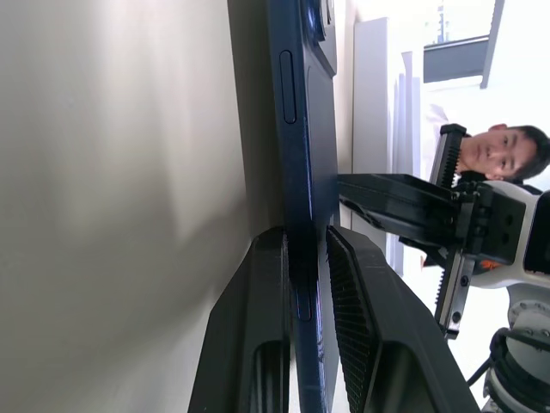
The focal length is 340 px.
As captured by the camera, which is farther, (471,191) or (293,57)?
(471,191)

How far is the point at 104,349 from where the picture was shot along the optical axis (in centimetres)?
6.0

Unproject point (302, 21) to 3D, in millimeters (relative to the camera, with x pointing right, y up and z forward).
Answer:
(7, 49, 87)

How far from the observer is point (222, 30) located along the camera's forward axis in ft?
0.27

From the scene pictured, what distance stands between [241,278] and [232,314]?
10 millimetres

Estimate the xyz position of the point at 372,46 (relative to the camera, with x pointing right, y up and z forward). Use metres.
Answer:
(0.060, 0.103, 0.213)

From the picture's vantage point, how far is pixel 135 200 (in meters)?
0.06

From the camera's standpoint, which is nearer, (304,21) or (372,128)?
(304,21)

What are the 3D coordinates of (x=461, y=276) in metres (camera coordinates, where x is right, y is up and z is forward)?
(0.093, -0.034, 0.169)

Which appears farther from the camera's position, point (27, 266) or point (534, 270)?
point (534, 270)

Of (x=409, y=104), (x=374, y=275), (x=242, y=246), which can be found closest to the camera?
(x=374, y=275)

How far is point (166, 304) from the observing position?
0.07m

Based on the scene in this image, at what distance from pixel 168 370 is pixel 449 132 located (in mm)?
209

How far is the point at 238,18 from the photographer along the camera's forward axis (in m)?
0.09

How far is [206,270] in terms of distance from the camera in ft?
0.27

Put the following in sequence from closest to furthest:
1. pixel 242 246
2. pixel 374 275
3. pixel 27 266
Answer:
pixel 27 266 → pixel 374 275 → pixel 242 246

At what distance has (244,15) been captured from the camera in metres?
0.09

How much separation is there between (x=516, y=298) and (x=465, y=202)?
9.9cm

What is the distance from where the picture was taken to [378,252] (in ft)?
0.27

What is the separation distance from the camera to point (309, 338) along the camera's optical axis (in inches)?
3.84

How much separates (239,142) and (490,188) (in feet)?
0.48

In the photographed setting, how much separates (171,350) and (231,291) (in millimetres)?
18
